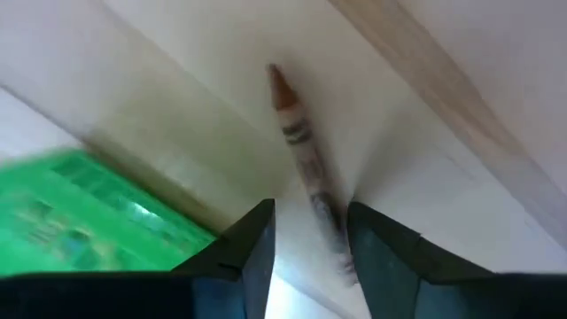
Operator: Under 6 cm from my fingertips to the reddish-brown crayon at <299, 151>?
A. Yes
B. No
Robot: A
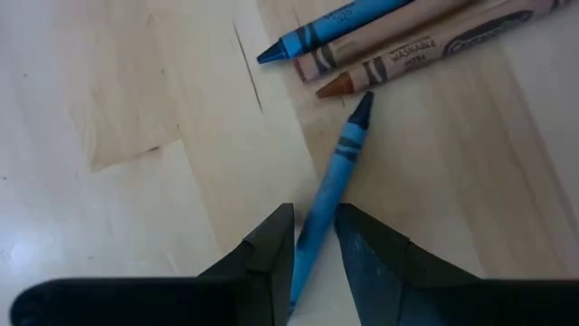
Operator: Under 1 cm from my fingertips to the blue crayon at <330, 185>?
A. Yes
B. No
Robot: B
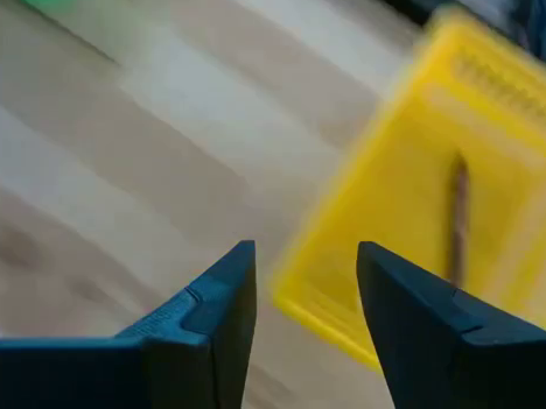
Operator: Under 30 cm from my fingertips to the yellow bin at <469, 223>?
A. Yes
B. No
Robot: A
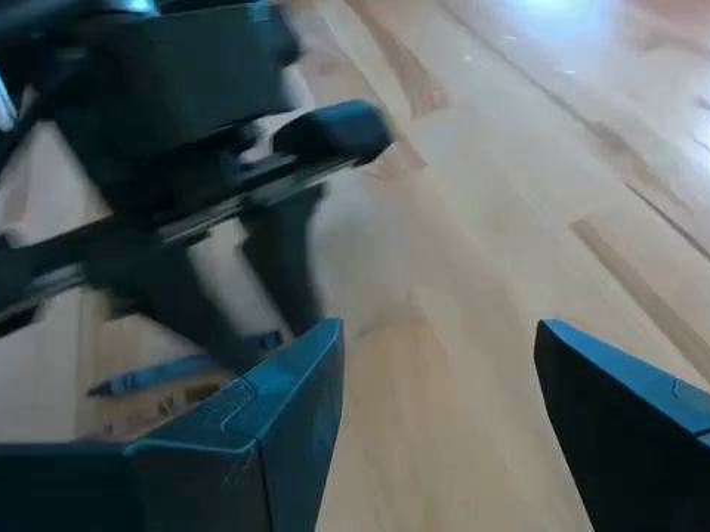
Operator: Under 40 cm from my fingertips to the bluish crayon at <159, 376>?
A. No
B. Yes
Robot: B
